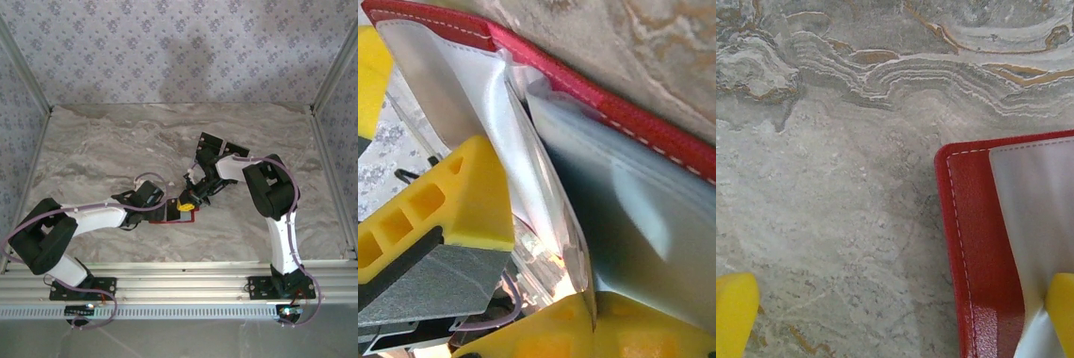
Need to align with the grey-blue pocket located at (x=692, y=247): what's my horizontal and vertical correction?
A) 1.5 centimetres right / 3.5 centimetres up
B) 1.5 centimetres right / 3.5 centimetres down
A) 1.5 centimetres right / 3.5 centimetres up
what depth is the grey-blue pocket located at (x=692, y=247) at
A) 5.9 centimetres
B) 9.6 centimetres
A) 5.9 centimetres
